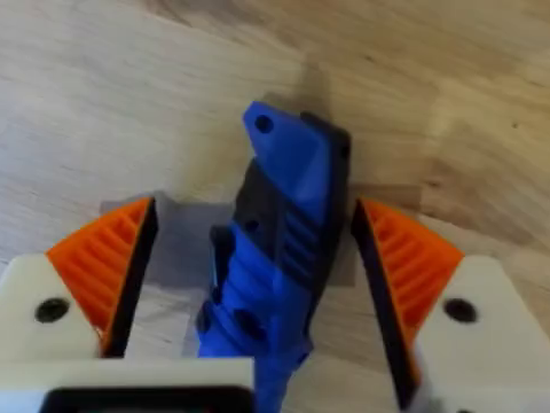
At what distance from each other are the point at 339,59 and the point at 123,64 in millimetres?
93

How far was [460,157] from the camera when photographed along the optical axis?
0.195 m

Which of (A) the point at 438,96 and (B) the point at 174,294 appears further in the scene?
(B) the point at 174,294

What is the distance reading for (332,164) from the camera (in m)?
0.160

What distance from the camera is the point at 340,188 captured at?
17.1cm

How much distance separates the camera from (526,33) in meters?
0.177

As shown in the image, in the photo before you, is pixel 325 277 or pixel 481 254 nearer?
pixel 325 277

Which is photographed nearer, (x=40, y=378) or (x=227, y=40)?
(x=40, y=378)

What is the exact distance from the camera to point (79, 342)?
0.129 metres

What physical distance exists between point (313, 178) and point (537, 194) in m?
0.116

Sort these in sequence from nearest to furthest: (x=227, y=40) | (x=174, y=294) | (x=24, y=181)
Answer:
(x=227, y=40)
(x=24, y=181)
(x=174, y=294)

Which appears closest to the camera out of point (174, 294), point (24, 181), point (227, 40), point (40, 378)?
point (40, 378)

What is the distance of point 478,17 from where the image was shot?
17.4cm

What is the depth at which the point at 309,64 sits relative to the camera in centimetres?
17.9

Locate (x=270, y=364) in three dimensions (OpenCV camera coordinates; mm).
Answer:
(-2, 75, 201)

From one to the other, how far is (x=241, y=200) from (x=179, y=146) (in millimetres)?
43

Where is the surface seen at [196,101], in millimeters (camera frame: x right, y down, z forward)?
(-35, -47, 183)

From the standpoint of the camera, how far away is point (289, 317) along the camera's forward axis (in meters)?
0.179

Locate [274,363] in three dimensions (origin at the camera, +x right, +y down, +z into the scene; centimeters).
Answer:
(-0.1, 7.5, 20.2)

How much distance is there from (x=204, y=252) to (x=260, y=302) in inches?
1.92

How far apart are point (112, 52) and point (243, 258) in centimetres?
10.4

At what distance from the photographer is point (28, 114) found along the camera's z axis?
0.601ft

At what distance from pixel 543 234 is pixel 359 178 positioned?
0.312 feet
